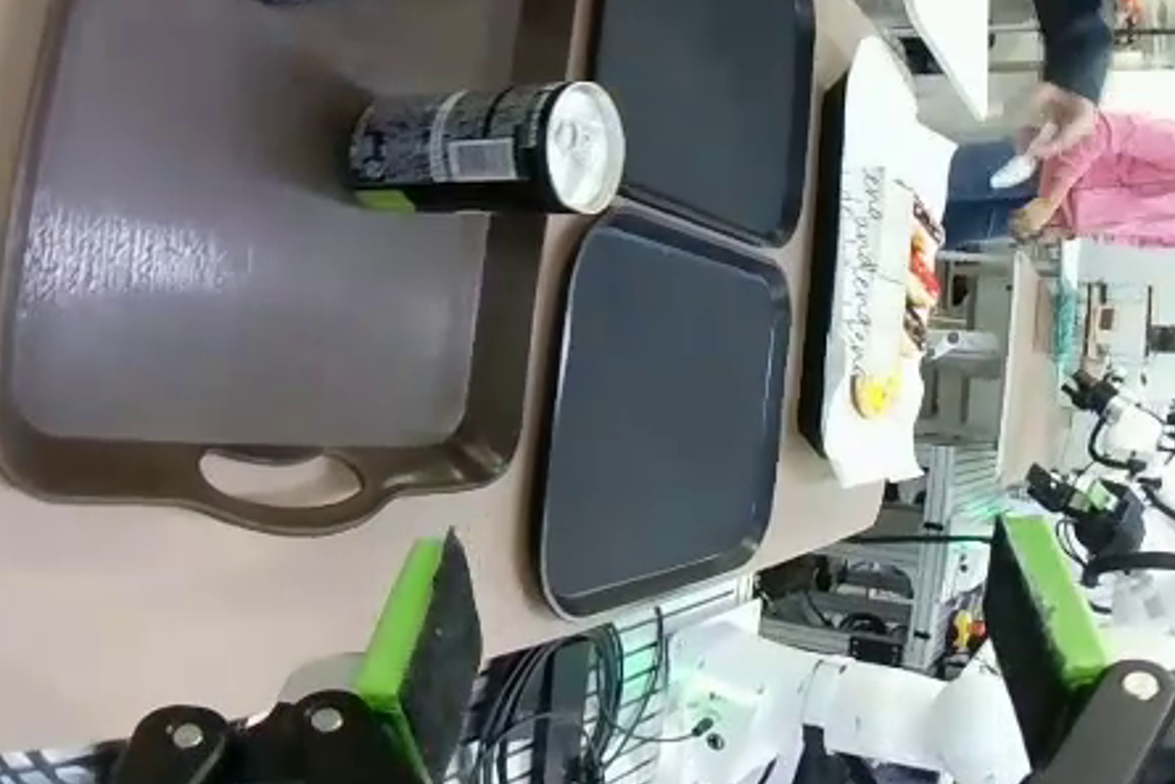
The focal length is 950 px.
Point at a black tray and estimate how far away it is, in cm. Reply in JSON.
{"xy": [677, 328], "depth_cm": 68.0}
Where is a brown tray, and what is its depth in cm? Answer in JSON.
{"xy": [201, 302], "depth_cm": 33.5}
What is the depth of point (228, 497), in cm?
33.1
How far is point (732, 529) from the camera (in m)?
0.79
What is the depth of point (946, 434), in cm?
284.1
